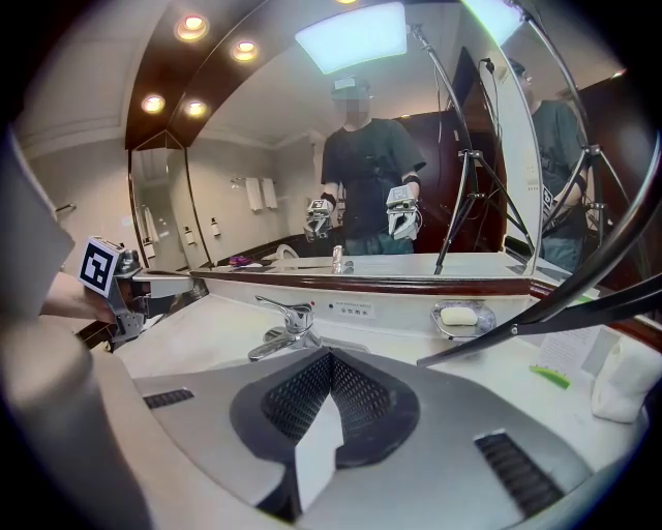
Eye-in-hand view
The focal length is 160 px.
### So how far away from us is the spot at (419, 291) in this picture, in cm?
Roughly 26 cm.

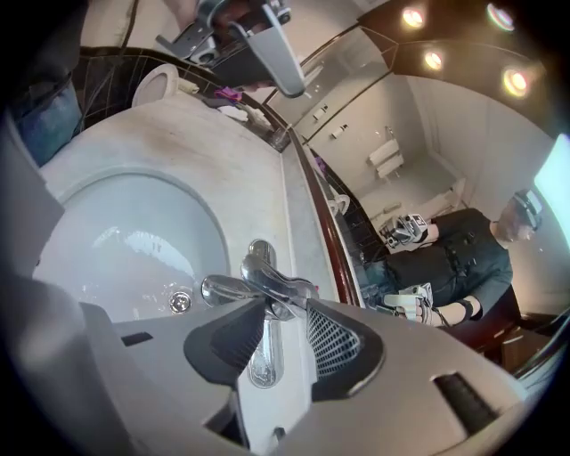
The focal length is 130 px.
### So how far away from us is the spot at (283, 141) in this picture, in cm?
Roughly 71 cm.

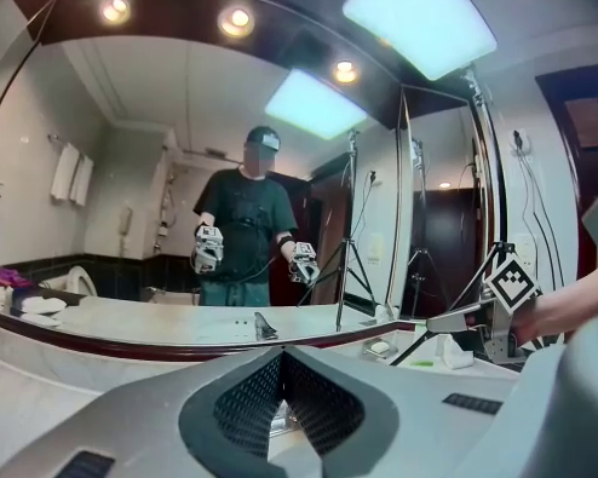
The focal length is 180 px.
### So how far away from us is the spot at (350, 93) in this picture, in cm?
Roughly 75 cm.

